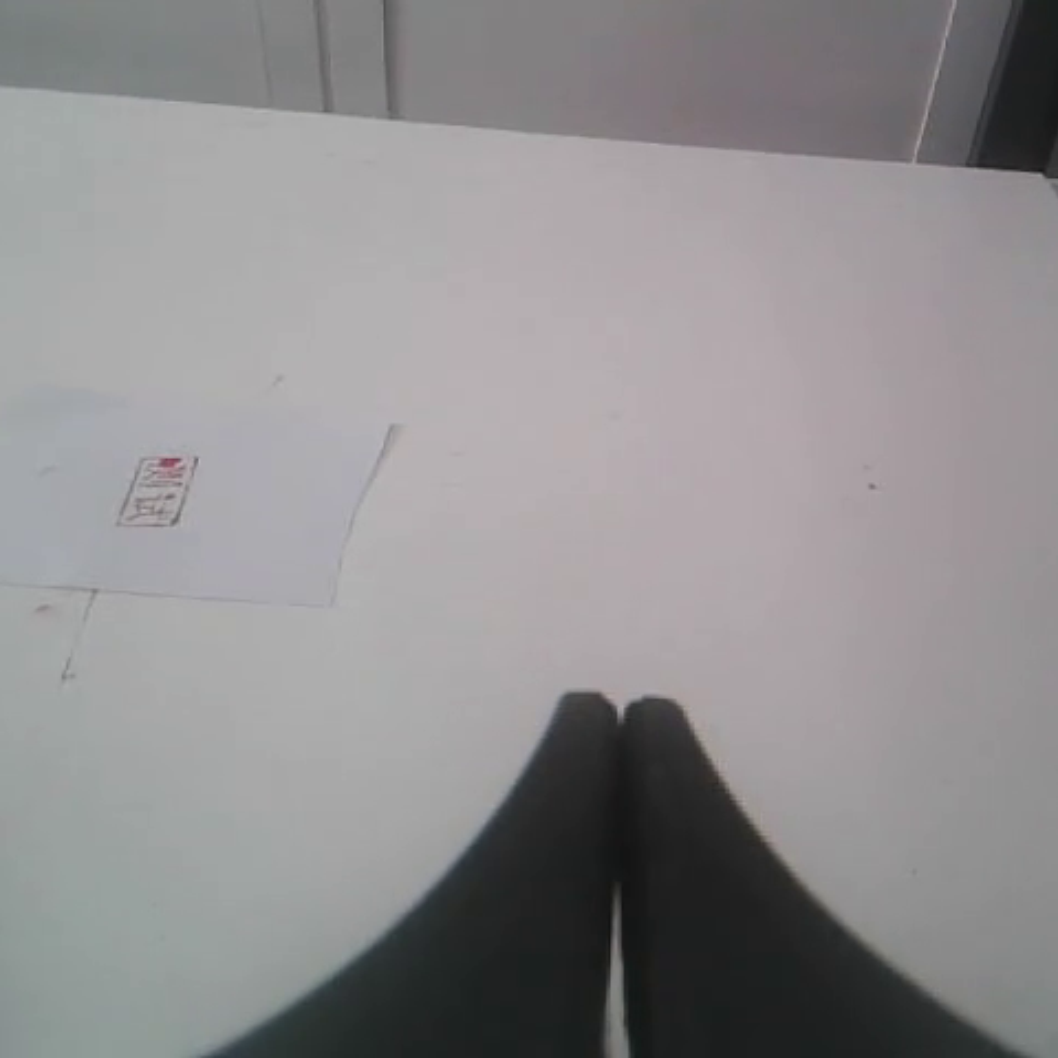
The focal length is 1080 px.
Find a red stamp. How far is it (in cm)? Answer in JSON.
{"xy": [162, 483], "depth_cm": 38.1}
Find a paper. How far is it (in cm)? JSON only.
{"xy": [91, 490], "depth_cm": 37.7}
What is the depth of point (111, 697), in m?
0.31
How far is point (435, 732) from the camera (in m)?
0.31
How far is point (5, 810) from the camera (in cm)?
28.0
